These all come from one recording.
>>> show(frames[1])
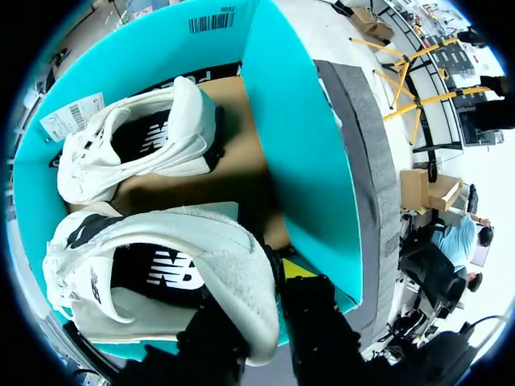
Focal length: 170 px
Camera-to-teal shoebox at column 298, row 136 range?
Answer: 12.5 centimetres
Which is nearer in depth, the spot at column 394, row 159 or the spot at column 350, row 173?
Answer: the spot at column 350, row 173
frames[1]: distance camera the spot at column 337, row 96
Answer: 25.6 centimetres
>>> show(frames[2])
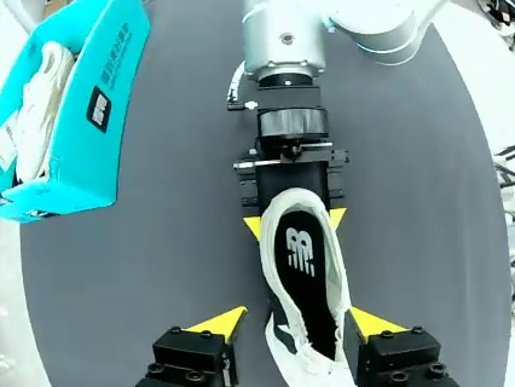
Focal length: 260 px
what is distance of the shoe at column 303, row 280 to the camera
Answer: 28.5 centimetres
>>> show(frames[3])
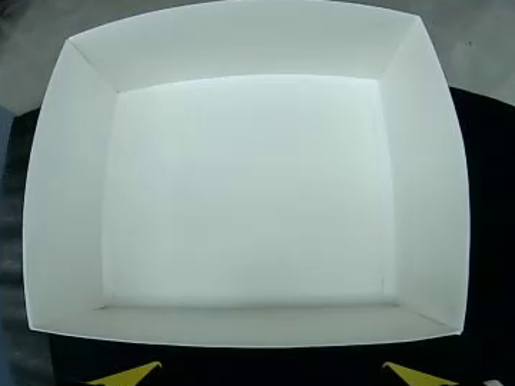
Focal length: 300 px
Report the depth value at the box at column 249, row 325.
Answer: 24.7 centimetres
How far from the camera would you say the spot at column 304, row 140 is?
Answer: 36.5 centimetres
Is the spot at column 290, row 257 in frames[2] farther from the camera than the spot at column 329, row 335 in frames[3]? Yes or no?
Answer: yes
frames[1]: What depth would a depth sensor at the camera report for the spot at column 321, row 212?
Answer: 13.0 centimetres
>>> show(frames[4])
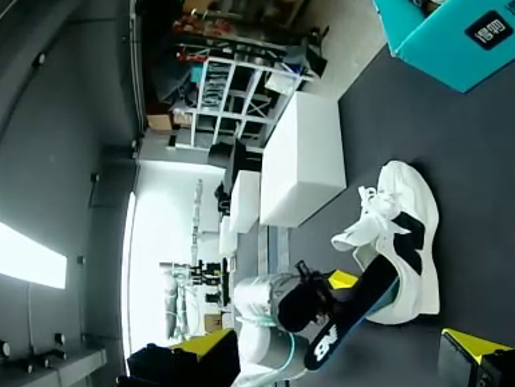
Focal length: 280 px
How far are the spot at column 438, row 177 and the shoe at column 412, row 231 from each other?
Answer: 10.8 centimetres
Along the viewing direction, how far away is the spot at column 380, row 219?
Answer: 40.6 centimetres
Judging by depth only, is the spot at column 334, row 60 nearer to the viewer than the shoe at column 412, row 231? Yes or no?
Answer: no
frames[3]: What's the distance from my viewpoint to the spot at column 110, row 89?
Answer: 37.6 centimetres
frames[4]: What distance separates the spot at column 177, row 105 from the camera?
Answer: 398.4 centimetres
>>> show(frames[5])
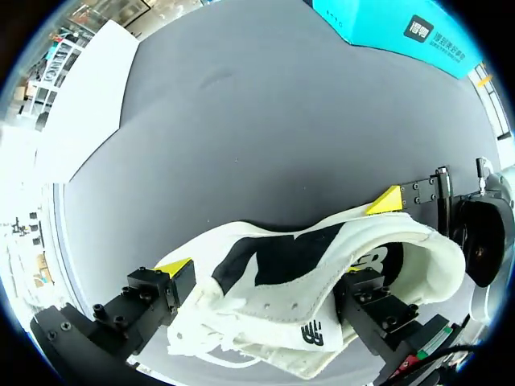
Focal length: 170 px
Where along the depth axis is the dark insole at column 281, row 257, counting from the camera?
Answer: 10.1 centimetres
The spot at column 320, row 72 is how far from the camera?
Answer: 15.4 centimetres
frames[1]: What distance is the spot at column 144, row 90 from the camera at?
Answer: 13.9 centimetres
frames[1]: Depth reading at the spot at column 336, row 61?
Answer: 108.6 centimetres
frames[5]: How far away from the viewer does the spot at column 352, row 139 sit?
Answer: 15.1 centimetres
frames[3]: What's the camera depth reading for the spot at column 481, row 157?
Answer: 35.6 centimetres
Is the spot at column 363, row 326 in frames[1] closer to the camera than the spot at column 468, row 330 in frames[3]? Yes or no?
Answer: no
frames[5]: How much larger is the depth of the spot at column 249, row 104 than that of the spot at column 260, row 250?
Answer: 5.3 centimetres
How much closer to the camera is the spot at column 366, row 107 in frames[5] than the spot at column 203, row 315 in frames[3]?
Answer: 14.6 centimetres
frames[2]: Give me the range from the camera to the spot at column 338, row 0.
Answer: 22.1 centimetres
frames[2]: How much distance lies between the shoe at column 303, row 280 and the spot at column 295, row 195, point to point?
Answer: 11.4 centimetres
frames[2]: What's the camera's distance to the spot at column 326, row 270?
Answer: 27.3 centimetres
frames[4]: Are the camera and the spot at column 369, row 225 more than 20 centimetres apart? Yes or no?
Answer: yes
